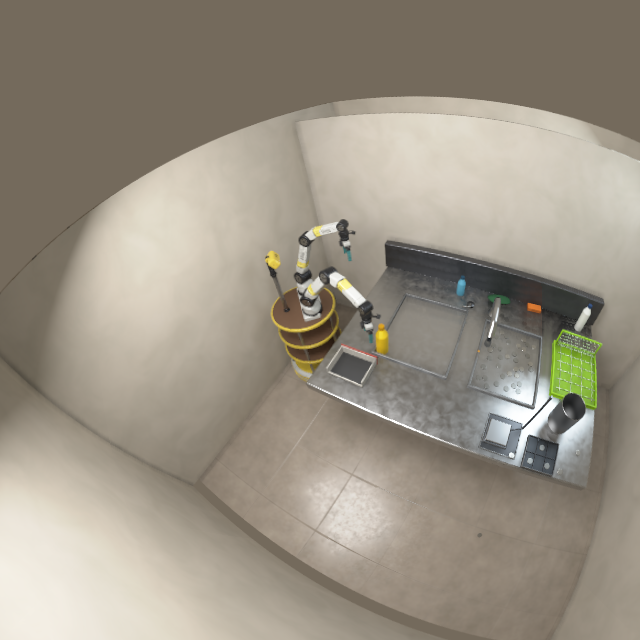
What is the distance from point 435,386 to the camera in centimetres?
174.4

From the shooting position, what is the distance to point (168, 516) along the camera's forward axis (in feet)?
3.97

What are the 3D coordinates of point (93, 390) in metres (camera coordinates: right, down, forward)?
(-1.447, 0.450, 1.365)

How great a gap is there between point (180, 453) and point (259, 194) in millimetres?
2338

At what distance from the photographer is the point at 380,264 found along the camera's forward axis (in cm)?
286.7

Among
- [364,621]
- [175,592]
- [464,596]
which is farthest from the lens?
[464,596]

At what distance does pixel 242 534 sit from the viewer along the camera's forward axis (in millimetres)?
1859

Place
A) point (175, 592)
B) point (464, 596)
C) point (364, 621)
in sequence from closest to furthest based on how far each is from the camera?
point (175, 592), point (364, 621), point (464, 596)

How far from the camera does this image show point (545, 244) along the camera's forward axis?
166.8 centimetres

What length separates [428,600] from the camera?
1283 millimetres

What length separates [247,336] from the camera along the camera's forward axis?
2.51 metres

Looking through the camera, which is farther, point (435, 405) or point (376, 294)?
point (376, 294)

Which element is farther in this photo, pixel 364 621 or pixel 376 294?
pixel 376 294

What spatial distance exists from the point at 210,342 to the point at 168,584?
177.8cm

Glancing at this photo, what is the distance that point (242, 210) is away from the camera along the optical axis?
2043 mm

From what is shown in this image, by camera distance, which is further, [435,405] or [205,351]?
[205,351]

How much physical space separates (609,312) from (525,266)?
974mm

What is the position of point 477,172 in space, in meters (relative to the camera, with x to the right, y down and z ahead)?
(1.153, -1.080, 1.656)

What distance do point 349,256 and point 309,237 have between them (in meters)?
0.34

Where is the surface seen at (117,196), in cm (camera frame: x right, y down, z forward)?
(-115.2, -70.2, 121.5)

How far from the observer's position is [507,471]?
1851 mm

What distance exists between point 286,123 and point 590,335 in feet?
10.58

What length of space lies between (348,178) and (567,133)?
2.12 m
